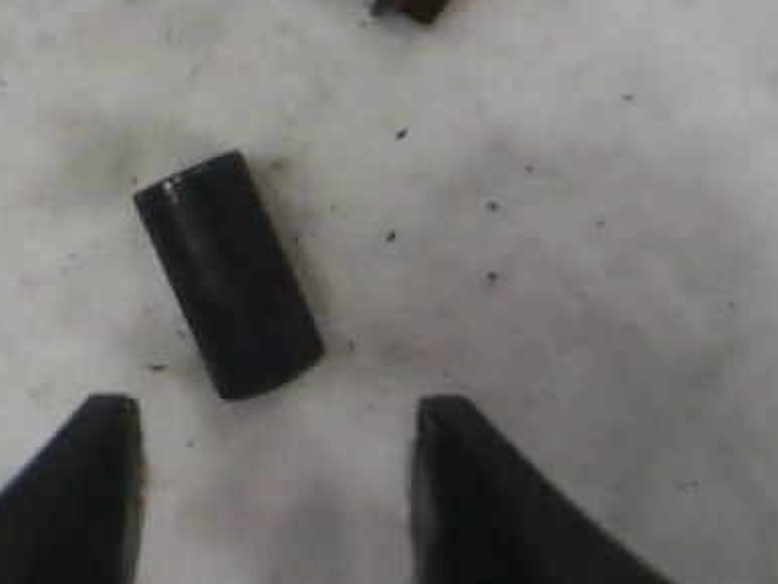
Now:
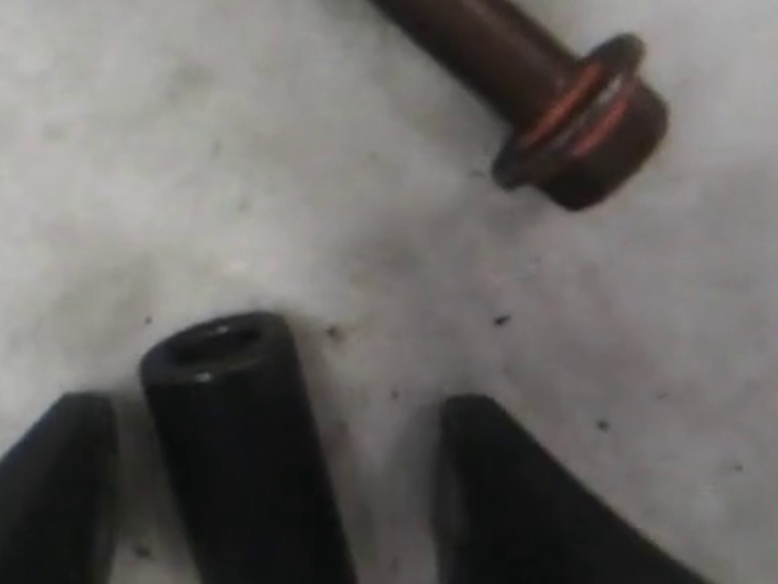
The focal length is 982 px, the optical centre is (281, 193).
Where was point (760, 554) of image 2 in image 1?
[635, 291]
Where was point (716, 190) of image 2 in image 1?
[538, 9]
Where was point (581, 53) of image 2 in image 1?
out of view
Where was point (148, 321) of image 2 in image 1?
[135, 178]
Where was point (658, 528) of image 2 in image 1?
[552, 282]
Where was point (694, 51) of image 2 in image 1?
out of view
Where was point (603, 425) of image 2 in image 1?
[494, 206]
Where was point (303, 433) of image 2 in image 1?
[263, 226]
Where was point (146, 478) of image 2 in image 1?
[151, 306]
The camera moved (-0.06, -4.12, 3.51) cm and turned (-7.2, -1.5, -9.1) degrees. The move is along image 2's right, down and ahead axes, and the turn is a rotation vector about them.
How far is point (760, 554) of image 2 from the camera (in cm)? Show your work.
In image 1: (635, 291)
Lens distortion: small
Corrected for the turn = (635, 291) rotated by (7.2, 1.5, 9.1) degrees = (651, 225)
Shift in y = 225 - 554 = -329 px
Pixels from centre = 225 - 193 = 32 px
Depth = (focal length · move down - pixels from centre · move ahead) / shift = (982 · (-4.12) - 32 · 3.51) / (-329) = (-4045.84 - 112.32) / (-329) = -4158.16 / (-329) = 12.6 cm
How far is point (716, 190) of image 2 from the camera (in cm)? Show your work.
In image 1: (538, 9)
Lens distortion: small
Corrected for the turn = (538, 9) rotated by (7.2, 1.5, 9.1) degrees = (611, -77)
Shift in y = -77 - 190 = -267 px
Pixels from centre = -77 - 193 = -270 px
Depth = (focal length · move down - pixels from centre · move ahead) / shift = (982 · (-4.12) - (-270) · 3.51) / (-267) = (-4045.84 - (-947.7)) / (-267) = -3098.14 / (-267) = 11.6 cm
